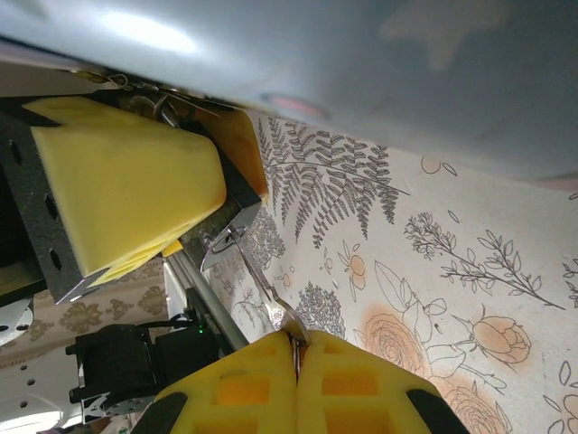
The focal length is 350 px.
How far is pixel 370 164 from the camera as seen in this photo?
160mm

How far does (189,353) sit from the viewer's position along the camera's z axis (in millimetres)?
398

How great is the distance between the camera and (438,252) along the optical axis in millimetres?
135

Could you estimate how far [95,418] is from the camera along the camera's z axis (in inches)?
13.73

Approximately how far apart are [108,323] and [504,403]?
0.729 metres

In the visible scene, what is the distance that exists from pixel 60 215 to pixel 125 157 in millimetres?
20

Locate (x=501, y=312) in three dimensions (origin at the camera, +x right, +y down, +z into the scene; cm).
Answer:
(7.0, 3.2, 11.6)

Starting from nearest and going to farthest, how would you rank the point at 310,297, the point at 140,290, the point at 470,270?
the point at 470,270
the point at 310,297
the point at 140,290

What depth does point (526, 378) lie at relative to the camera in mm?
112

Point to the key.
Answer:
[262, 287]

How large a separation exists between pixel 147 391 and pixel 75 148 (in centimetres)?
36.4

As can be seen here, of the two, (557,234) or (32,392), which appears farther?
(32,392)

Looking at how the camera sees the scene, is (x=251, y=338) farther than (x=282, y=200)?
Yes

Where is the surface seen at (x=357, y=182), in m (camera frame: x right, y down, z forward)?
(0.031, -0.017, 0.169)

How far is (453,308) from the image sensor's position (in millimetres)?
132

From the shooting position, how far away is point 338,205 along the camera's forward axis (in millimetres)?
185

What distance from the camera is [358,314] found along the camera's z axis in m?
0.184

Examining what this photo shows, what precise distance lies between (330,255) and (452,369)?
0.082 meters
